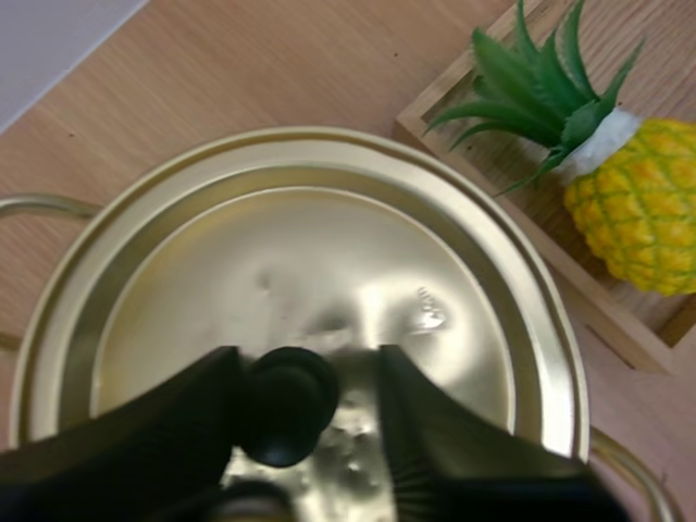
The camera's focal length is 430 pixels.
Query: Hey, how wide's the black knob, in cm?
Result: 2.4
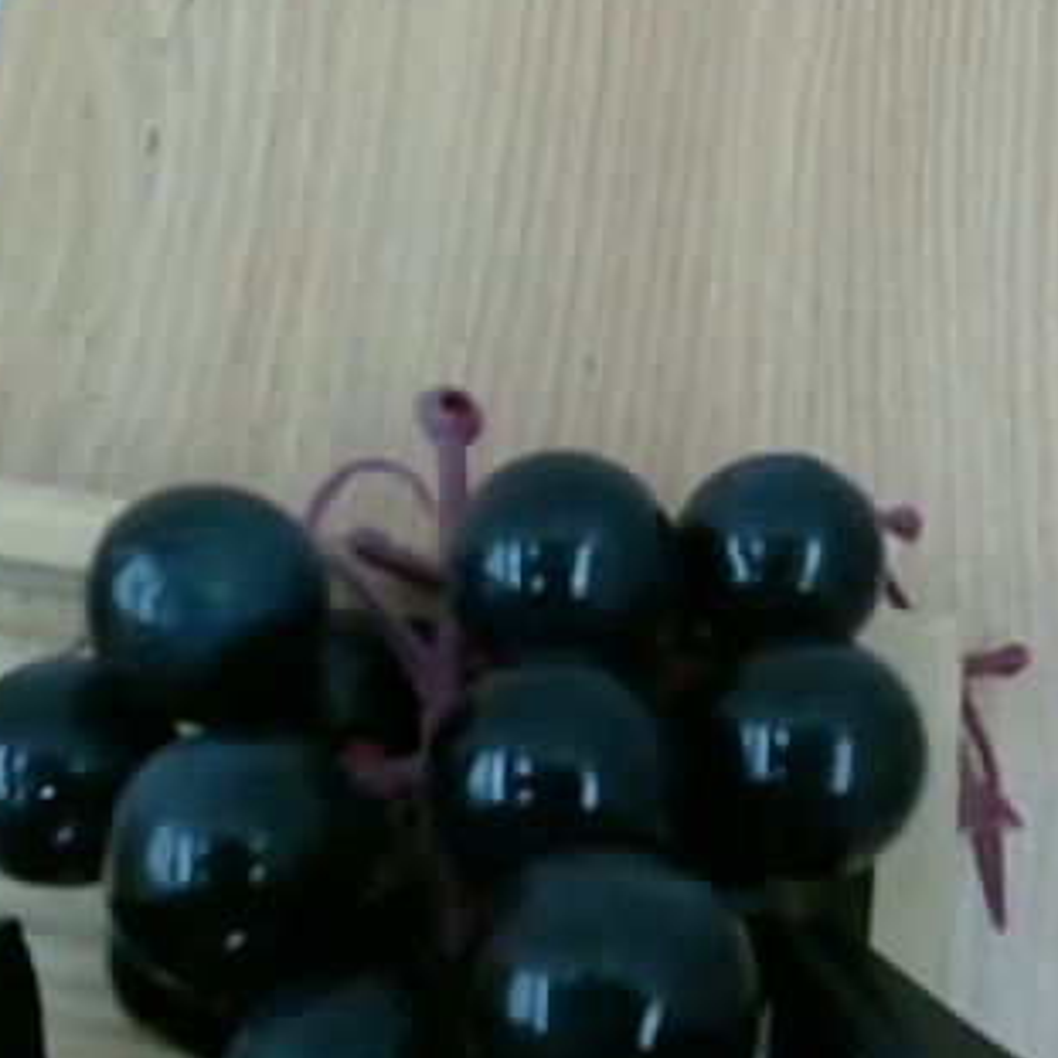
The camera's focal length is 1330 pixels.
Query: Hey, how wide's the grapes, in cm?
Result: 1.8
